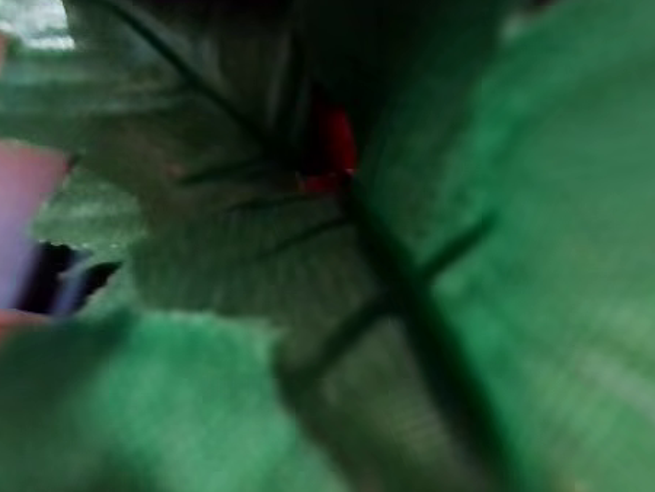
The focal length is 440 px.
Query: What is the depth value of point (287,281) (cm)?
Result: about 10.3 centimeters
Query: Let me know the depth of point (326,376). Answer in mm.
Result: about 83 millimeters
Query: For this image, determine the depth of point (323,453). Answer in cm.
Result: about 7.8 centimeters
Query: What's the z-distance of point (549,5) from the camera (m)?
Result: about 0.071 meters
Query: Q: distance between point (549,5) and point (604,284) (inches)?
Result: about 1.7 inches
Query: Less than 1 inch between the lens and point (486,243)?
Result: nope
